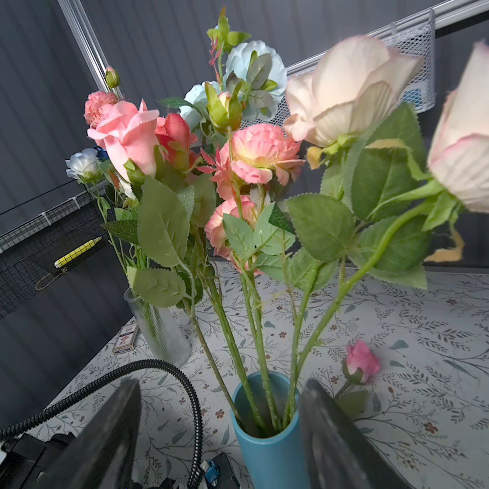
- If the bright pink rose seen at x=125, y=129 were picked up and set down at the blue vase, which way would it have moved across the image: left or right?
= right
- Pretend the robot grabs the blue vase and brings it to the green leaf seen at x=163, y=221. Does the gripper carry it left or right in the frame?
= left
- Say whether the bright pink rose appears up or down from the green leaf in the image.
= up
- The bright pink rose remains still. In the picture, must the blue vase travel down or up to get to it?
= up
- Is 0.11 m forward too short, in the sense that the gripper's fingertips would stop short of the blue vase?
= no
